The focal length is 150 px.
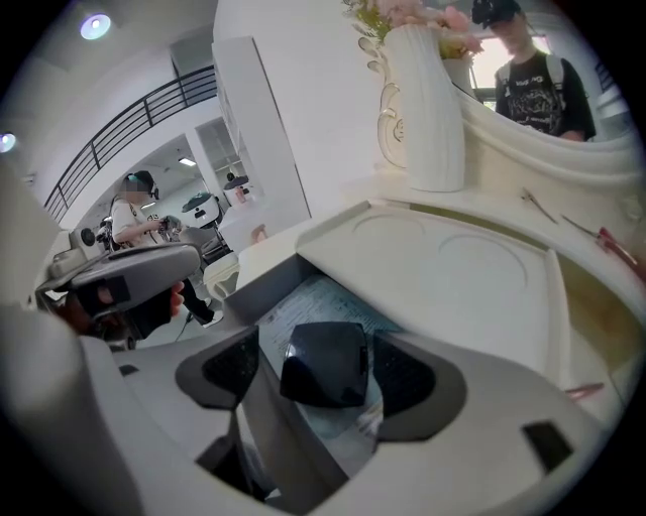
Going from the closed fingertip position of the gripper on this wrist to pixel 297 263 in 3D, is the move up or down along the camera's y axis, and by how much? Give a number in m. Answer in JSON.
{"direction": "up", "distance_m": 0.045}

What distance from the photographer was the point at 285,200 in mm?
954

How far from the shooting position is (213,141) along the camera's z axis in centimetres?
220.3

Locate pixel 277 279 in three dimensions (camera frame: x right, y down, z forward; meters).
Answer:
(-0.048, 0.027, 0.181)

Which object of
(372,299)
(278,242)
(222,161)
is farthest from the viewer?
(222,161)

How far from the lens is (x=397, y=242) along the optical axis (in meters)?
0.139

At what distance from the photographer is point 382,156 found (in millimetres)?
307

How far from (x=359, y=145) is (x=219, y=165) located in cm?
336.2

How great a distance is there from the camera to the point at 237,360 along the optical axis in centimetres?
7.1

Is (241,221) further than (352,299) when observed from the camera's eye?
Yes

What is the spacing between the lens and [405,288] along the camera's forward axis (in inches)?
3.84

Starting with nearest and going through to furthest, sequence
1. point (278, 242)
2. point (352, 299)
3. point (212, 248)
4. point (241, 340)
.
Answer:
point (241, 340), point (352, 299), point (278, 242), point (212, 248)

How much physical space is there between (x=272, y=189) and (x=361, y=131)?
2.313 feet

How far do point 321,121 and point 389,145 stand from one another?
0.330 meters

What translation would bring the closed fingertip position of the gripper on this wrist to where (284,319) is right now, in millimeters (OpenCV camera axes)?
(-30, 18, 57)

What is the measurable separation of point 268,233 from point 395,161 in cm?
88.2

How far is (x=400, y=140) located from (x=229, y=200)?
2.329 metres

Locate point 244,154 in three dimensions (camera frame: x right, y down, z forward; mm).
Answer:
(-656, -939, 1163)

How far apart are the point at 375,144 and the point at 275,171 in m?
0.721

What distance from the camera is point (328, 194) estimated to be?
683 millimetres

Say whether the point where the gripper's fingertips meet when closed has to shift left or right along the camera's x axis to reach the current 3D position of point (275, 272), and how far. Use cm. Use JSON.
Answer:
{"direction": "left", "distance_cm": 4.3}

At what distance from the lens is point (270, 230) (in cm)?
100.1

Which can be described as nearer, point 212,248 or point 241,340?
point 241,340

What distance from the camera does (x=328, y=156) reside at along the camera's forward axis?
1.729ft

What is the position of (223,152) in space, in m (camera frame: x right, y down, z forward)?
(-1.856, -2.094, 2.411)

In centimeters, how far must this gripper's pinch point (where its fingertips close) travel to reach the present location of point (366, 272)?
6.5
